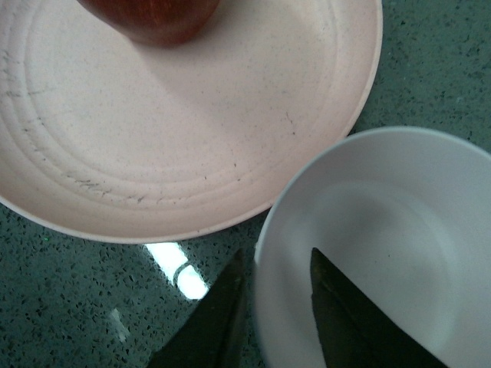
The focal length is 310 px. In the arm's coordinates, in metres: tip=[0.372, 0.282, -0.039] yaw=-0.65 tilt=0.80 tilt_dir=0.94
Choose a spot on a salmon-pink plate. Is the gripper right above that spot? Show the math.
Salmon-pink plate: pixel (133, 143)
Where the gripper would land: (268, 257)
Gap right in the image ≈ -0.069 m
Gap up in the image ≈ 0.061 m
Image right, in the arm's axes = (cos(yaw), sin(yaw)) = (cos(-0.65), sin(-0.65)) = (0.796, -0.605)
Image up, in the arm's axes = (-sin(yaw), cos(yaw)) = (0.605, 0.796)
Move = gap right · image right + gap up · image up = -0.069 · (0.796, -0.605) + 0.061 · (0.605, 0.796) = (-0.018, 0.090) m
Goal = tip + move = (0.372, 0.282) + (-0.018, 0.090) = (0.354, 0.372) m
Distance to move = √((-0.018)² + 0.090²) = 0.092 m
Lined up (within 0.02 m)? 0.092 ≥ 0.02, so no
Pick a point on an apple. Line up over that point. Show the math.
Apple: pixel (154, 22)
Where the gripper would land: (268, 257)
Gap right in the image ≈ -0.051 m
Gap up in the image ≈ 0.104 m
Image right, in the arm's axes = (cos(yaw), sin(yaw)) = (cos(-0.65), sin(-0.65)) = (0.796, -0.605)
Image up, in the arm's axes = (-sin(yaw), cos(yaw)) = (0.605, 0.796)
Move = gap right · image right + gap up · image up = -0.051 · (0.796, -0.605) + 0.104 · (0.605, 0.796) = (0.022, 0.114) m
Goal = tip + move = (0.372, 0.282) + (0.022, 0.114) = (0.394, 0.396) m
Distance to move = √(0.022² + 0.114²) = 0.116 m
Lined up already (within 0.02 m)? 0.116 ≥ 0.02, so no
